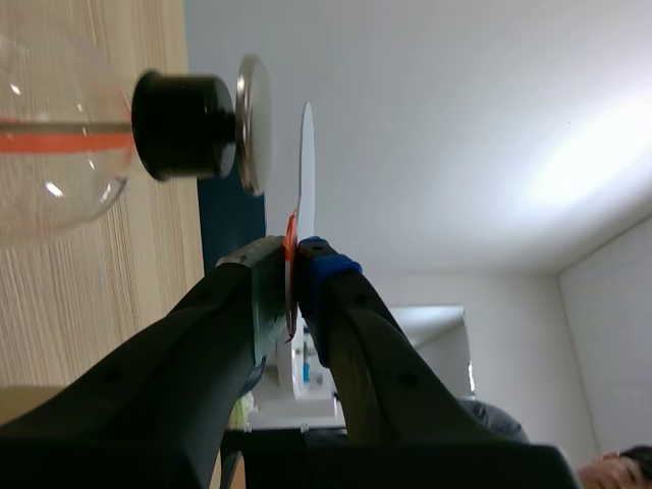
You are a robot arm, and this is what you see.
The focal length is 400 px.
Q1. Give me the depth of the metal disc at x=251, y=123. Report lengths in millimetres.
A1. Approximately 133 mm

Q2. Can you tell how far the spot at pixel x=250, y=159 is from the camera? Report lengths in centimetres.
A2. Approximately 13 cm

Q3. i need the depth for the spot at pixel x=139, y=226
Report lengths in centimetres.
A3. Approximately 37 cm

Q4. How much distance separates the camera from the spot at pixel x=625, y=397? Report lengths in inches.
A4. Approximately 86 in

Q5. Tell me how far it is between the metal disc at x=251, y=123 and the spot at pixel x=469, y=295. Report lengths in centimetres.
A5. Approximately 284 cm

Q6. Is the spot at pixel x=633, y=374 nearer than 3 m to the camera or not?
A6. Yes

